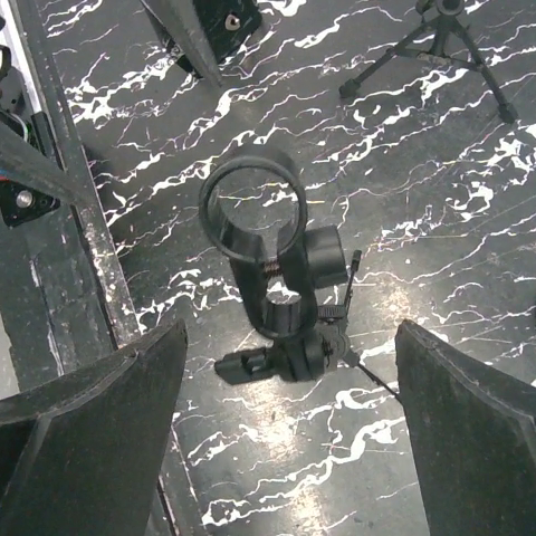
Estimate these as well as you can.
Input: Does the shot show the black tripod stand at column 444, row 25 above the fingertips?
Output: Yes.
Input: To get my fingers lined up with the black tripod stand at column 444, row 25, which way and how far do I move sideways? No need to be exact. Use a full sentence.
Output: The lateral offset of the black tripod stand at column 444, row 25 from the gripper fingertips is 138 millimetres right.
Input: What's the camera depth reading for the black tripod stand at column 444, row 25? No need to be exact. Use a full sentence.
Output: Looking through the camera, the black tripod stand at column 444, row 25 is about 391 millimetres away.
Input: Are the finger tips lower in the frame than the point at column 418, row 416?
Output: No.
